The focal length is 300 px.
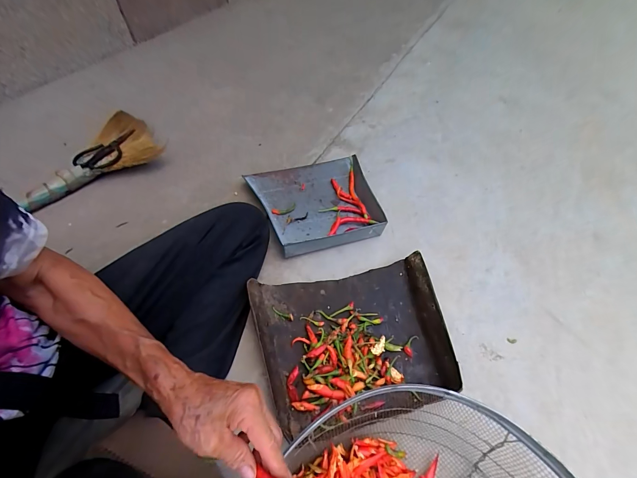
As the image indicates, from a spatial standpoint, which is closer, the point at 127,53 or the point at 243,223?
the point at 243,223

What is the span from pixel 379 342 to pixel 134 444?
38.7cm

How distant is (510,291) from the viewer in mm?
635

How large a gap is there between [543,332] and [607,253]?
290mm

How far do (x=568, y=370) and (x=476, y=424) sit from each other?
10.53 inches

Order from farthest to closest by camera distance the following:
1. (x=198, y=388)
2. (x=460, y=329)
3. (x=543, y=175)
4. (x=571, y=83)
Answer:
1. (x=571, y=83)
2. (x=543, y=175)
3. (x=460, y=329)
4. (x=198, y=388)

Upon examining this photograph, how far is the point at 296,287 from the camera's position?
60.2 centimetres

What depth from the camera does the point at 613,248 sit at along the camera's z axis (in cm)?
69.7

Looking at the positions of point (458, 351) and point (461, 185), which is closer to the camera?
point (458, 351)

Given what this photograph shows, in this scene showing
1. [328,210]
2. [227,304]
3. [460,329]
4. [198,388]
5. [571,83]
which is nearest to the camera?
[198,388]

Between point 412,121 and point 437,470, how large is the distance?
89.3cm

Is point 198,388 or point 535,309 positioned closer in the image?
point 198,388

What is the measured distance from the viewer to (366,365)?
0.521 meters

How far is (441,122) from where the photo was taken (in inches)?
36.84

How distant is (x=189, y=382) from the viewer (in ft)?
0.980

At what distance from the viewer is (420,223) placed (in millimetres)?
725

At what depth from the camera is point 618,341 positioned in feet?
1.900

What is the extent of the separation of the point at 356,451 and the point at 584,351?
479mm

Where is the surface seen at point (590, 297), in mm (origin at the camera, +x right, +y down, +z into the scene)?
(572, 123, 631)

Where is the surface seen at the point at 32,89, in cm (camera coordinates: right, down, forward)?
(-93.9, -49.0, 98.5)

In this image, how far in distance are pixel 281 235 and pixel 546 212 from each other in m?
0.663

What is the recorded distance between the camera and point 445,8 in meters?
1.254

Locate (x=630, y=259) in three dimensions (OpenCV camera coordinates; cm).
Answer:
(70.9, 4.6, 68.2)
